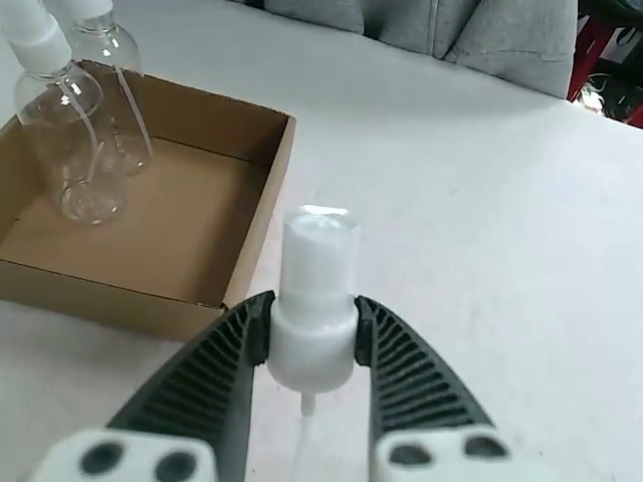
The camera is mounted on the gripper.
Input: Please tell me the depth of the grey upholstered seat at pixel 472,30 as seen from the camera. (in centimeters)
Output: 41.8 cm.
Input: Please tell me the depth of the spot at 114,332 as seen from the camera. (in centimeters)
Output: 26.0 cm.
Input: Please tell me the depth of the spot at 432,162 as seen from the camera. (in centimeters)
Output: 39.0 cm.
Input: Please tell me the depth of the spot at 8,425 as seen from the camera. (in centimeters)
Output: 22.2 cm.
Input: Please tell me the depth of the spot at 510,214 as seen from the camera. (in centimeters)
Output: 37.1 cm.
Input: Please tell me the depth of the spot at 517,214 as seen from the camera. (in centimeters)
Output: 37.3 cm.
